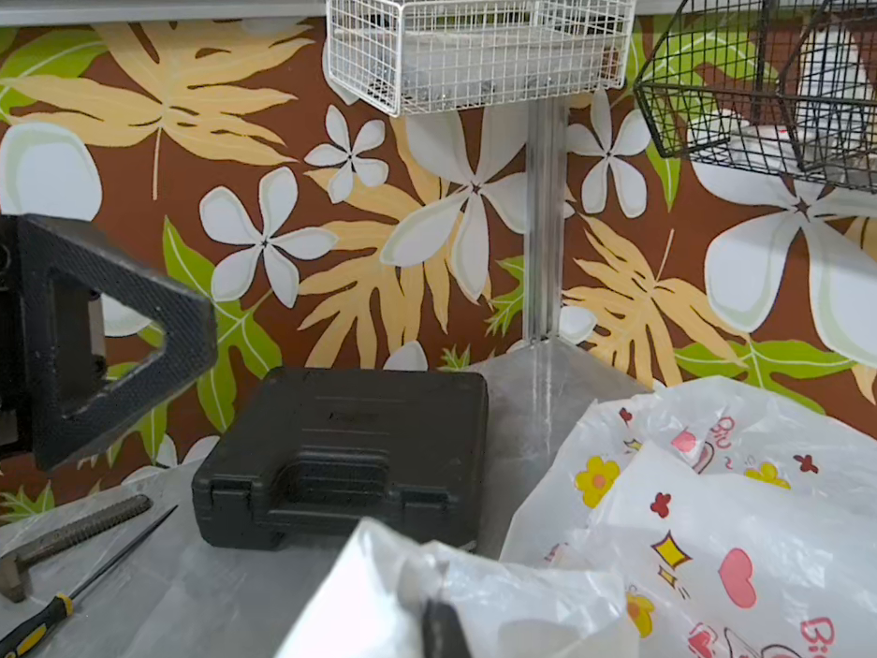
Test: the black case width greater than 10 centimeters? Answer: Yes
